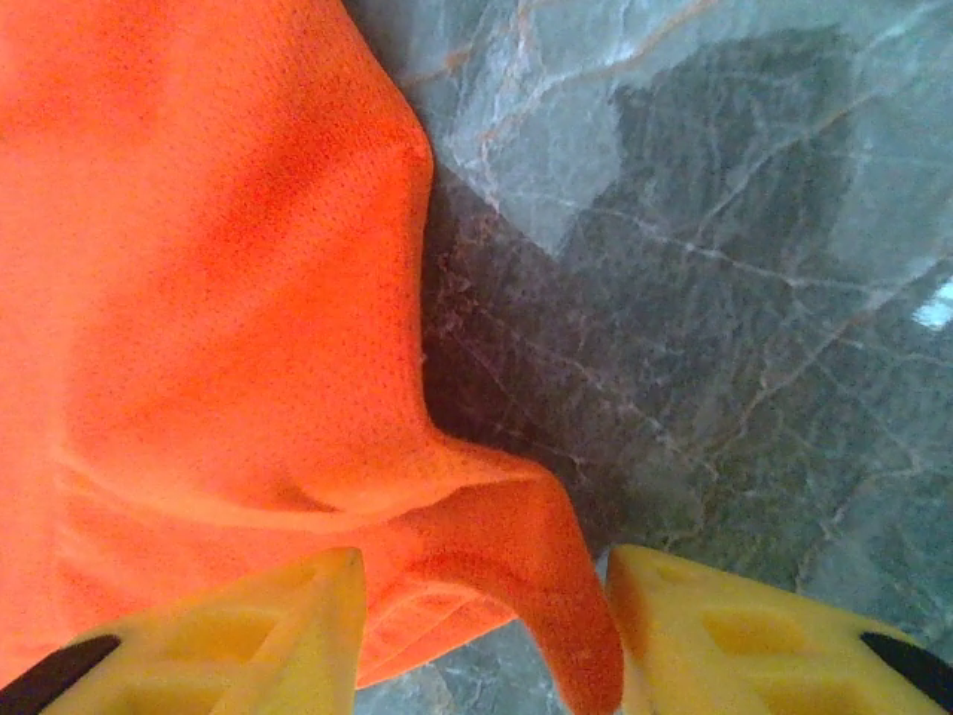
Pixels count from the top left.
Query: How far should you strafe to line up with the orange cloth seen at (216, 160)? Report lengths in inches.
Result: 1.7 in left.
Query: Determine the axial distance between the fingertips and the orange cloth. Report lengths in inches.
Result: 1.2 in.
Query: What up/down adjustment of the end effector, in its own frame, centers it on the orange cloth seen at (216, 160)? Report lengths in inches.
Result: 2.3 in up.
